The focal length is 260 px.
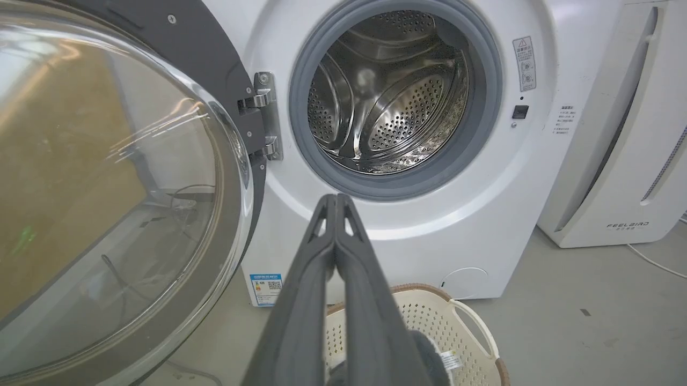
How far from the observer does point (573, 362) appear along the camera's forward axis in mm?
519

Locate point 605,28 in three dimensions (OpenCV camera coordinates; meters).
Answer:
(0.377, -0.226, 0.342)

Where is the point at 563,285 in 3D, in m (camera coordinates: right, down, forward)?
(0.612, 0.271, 0.690)

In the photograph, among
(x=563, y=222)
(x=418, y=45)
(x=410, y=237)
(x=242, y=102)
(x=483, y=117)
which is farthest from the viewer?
(x=563, y=222)

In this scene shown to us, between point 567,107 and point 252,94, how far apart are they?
481mm

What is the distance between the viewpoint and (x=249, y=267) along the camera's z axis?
0.56m

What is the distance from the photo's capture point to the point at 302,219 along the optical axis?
1.620ft

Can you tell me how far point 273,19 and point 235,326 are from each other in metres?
0.64

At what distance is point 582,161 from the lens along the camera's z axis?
0.70m

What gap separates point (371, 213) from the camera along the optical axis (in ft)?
1.68

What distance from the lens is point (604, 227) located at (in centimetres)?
74.3

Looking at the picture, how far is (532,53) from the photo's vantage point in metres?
0.38

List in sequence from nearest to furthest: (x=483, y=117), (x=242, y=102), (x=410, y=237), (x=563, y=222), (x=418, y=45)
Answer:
(x=242, y=102)
(x=483, y=117)
(x=410, y=237)
(x=418, y=45)
(x=563, y=222)

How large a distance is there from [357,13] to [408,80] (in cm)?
40.2

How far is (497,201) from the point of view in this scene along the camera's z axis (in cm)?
48.6

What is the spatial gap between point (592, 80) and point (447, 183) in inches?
10.47

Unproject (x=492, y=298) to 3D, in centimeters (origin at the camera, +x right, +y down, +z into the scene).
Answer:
(39.4, 29.1, 66.6)

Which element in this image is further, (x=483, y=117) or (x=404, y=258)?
(x=404, y=258)

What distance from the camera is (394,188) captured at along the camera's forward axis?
494 mm

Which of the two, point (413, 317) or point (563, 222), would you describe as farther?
point (563, 222)

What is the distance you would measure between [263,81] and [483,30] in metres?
0.32

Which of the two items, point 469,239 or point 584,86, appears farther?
point 469,239

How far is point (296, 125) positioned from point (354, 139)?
0.43 metres
